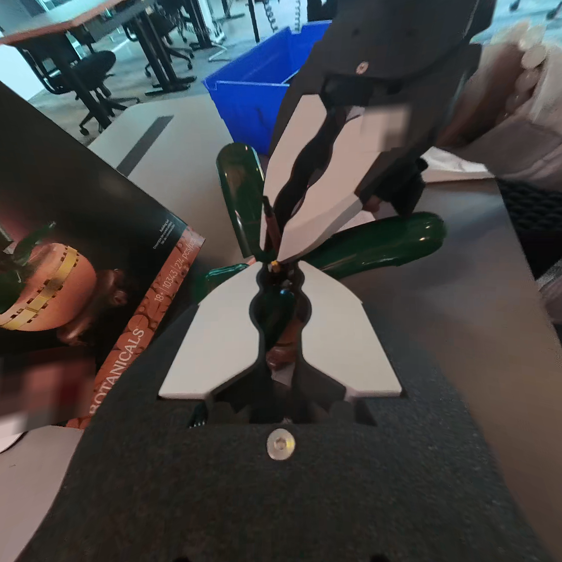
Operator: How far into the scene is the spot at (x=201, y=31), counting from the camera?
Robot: 305 centimeters.
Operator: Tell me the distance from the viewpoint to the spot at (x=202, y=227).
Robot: 33 centimeters.
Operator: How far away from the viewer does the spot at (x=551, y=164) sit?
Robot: 18 centimeters.
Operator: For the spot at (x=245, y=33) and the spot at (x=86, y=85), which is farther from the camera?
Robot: The spot at (x=245, y=33).
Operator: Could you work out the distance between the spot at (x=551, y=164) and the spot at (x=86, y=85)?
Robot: 304 centimeters.
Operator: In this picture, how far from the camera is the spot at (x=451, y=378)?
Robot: 18 centimeters.
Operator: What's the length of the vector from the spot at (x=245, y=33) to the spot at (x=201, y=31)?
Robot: 61 centimeters.
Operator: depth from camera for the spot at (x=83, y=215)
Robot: 19 centimeters.
